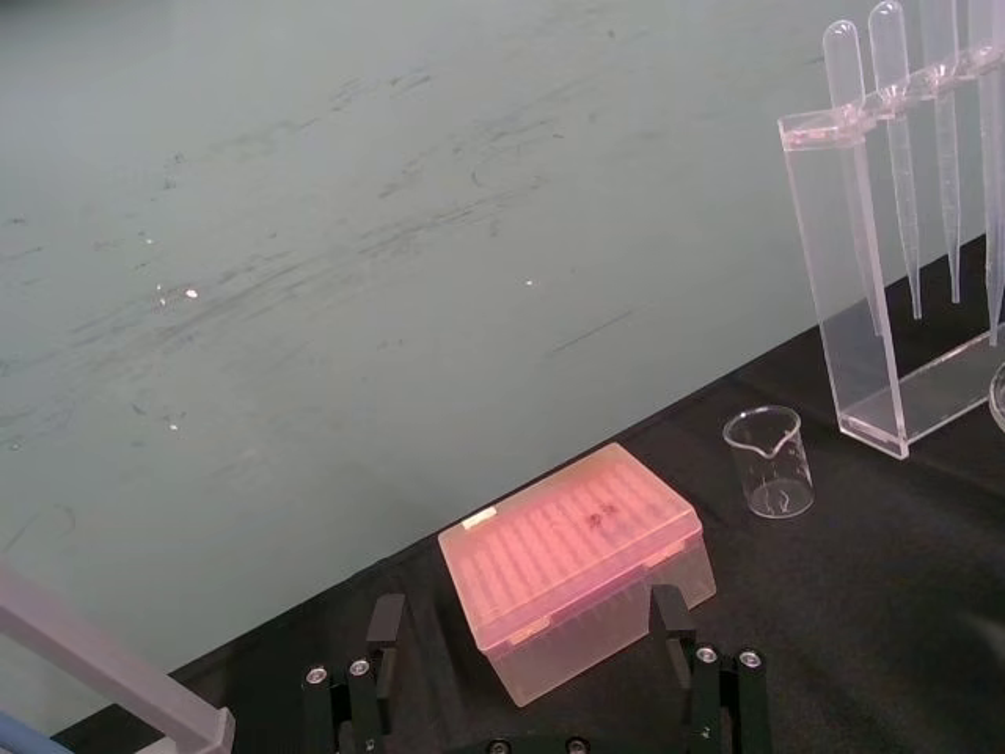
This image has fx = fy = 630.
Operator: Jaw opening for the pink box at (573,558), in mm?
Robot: around 120 mm
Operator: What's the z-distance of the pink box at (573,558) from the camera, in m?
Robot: around 0.305 m
